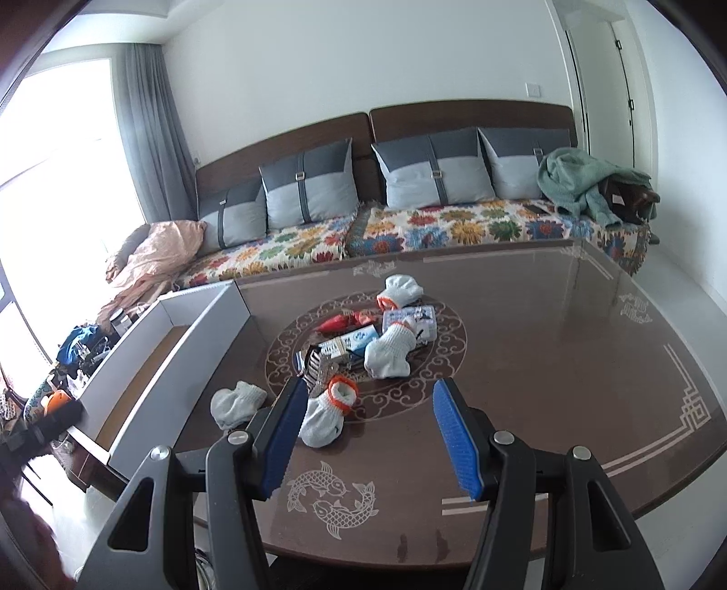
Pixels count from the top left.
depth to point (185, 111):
53.0in
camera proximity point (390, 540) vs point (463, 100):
point (390, 540)
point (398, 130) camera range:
51.7in
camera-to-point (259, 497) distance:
2.5in
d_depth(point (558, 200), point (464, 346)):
22.3in
